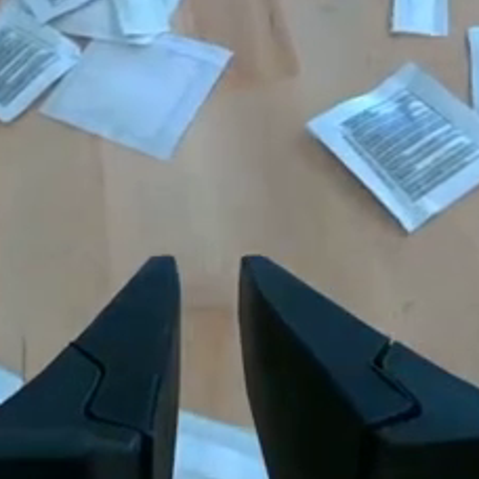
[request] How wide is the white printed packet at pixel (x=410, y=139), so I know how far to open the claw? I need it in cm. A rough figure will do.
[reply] The white printed packet at pixel (x=410, y=139) measures 5 centimetres across.
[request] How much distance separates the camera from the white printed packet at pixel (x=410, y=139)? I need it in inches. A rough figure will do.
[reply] Relative to the camera, the white printed packet at pixel (x=410, y=139) sits at a depth of 10 inches.
